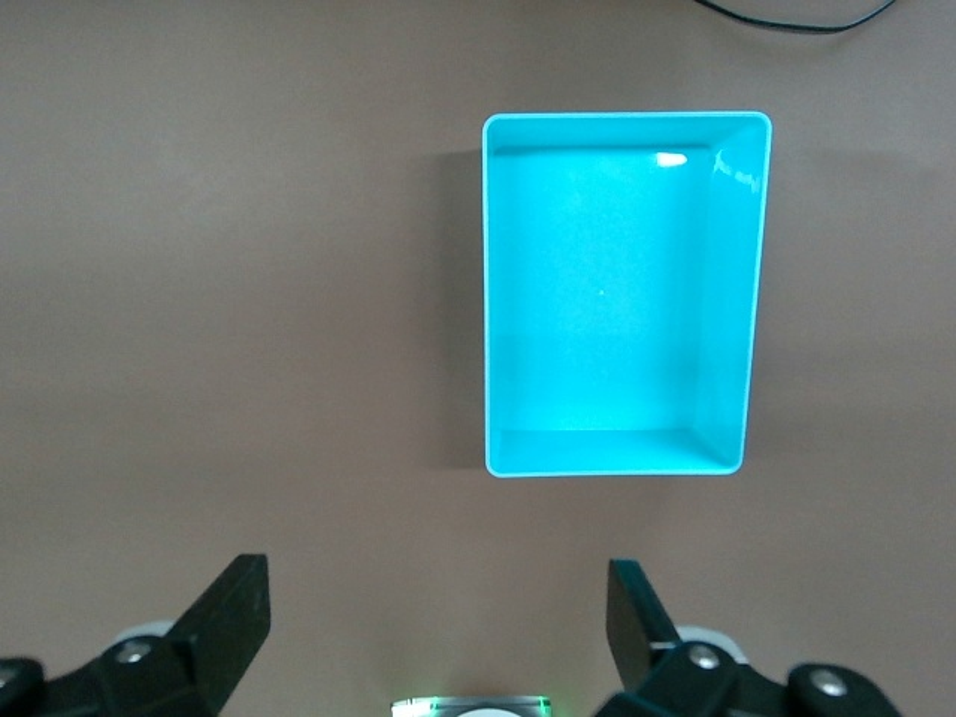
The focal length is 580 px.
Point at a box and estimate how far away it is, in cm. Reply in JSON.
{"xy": [735, 299], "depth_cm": 53.7}
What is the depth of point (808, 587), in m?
0.676
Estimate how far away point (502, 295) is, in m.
0.606
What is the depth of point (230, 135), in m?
0.574
